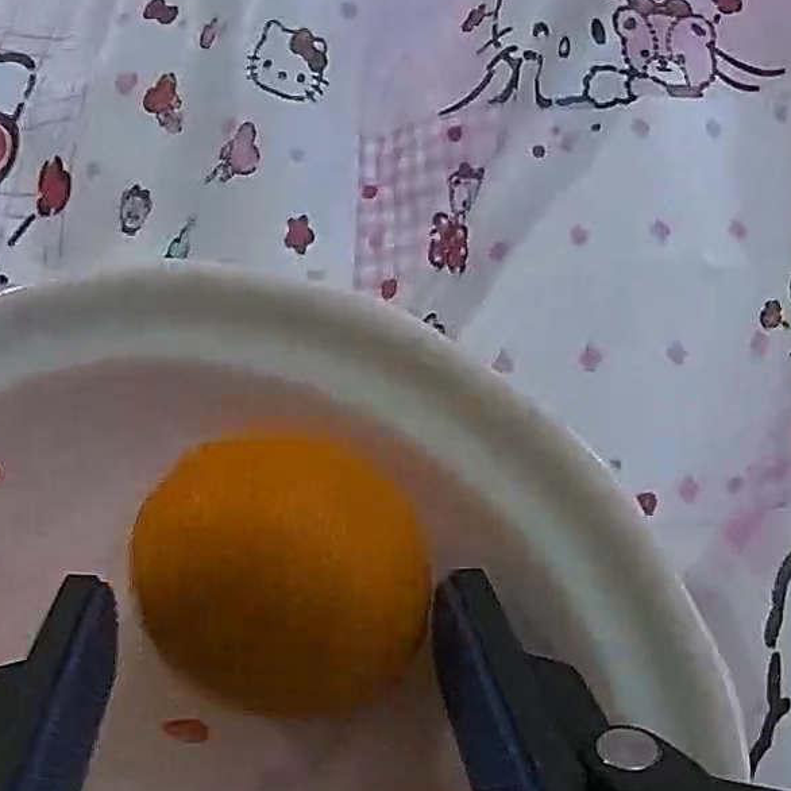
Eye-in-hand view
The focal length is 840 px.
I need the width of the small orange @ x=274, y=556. Around 4.3cm across.
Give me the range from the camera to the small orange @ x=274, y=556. Roughly 10.8cm from the viewpoint.
